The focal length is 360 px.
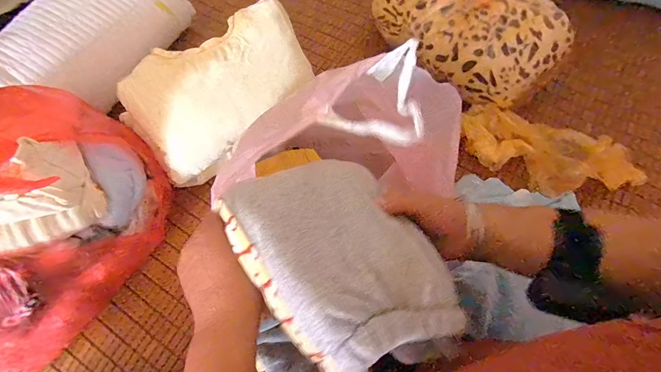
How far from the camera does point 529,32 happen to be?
1.978 ft

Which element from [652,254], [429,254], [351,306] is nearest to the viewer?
[351,306]

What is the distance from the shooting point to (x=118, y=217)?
0.498m

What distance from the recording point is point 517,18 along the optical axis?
23.77 inches

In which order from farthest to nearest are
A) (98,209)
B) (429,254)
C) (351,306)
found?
(98,209) → (429,254) → (351,306)

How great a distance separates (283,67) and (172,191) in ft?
0.957

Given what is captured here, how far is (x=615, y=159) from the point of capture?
0.638m

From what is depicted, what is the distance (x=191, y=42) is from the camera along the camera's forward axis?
2.596 feet

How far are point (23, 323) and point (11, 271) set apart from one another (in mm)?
67

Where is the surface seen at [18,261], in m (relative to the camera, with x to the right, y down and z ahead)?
(-0.361, 0.088, 0.397)

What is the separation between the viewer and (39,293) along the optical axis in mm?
411

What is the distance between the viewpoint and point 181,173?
21.50 inches

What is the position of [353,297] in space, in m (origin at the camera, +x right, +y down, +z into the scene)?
(0.016, 0.080, 0.261)

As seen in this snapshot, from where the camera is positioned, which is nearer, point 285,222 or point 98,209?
point 285,222

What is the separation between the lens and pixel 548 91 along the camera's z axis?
0.752 metres

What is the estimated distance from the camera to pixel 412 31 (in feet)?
2.228

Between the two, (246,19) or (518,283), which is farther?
(246,19)

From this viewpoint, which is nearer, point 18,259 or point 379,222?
point 379,222

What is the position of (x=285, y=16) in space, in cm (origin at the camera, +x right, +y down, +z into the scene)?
(-7.5, -28.1, 58.1)

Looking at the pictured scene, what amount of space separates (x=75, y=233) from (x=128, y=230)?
8.2 centimetres

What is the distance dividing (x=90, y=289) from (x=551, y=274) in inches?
21.38

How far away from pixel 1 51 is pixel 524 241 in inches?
34.13

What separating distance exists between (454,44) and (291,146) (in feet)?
1.421
